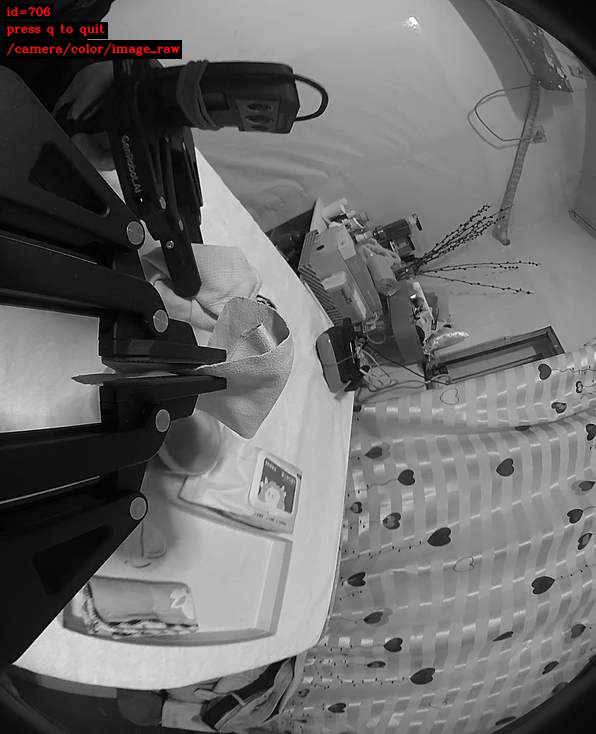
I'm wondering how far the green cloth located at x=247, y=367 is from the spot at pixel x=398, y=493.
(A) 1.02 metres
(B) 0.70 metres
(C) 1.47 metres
B
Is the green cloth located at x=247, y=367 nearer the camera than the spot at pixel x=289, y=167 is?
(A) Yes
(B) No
A
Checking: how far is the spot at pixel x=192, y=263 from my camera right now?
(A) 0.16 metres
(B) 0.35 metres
A
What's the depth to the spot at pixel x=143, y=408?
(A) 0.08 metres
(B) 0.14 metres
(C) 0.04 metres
A
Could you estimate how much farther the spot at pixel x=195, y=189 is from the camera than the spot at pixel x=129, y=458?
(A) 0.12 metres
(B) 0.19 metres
A
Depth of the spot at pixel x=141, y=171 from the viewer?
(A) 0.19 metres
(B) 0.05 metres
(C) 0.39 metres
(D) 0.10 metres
D
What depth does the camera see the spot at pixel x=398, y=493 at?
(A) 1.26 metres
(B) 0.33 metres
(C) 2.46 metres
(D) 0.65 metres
D
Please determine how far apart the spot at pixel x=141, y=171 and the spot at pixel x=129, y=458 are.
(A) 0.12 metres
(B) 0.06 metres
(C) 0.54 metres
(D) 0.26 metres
A
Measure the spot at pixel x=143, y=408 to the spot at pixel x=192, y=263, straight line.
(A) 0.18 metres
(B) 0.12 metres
B
